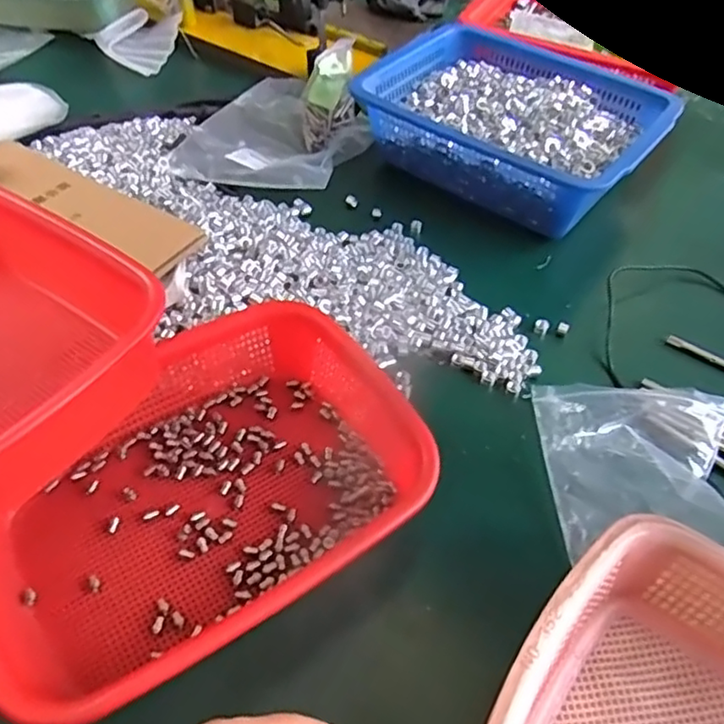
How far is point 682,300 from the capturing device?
2.118 ft

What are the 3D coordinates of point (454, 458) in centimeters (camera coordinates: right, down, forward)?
(7.2, 7.5, 49.8)

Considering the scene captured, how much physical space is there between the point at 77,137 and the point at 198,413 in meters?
0.456

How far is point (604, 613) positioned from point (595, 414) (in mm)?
154

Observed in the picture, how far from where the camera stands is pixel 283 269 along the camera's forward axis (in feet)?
1.992

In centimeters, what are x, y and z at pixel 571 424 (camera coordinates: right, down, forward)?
(16.5, 4.9, 50.5)

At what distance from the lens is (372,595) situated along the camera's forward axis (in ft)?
1.437

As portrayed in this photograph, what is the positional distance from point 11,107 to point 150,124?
0.526 feet

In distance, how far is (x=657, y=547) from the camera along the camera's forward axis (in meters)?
0.388

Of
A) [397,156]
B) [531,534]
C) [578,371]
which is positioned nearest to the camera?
[531,534]

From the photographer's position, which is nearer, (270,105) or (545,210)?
(545,210)

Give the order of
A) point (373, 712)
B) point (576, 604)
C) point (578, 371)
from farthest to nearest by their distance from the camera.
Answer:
point (578, 371) → point (373, 712) → point (576, 604)

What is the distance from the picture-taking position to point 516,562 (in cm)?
44.5

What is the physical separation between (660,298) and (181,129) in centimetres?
57.7

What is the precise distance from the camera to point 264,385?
0.527m

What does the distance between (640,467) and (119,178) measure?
0.587 metres

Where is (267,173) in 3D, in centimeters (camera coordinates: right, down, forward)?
(-10.2, -20.3, 68.7)

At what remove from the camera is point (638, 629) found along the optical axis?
0.414 meters

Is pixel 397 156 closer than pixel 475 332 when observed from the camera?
No

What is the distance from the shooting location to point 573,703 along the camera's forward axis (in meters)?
0.385

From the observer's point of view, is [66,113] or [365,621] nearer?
[365,621]

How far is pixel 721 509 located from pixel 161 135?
696 millimetres

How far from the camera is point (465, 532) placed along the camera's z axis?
462 mm
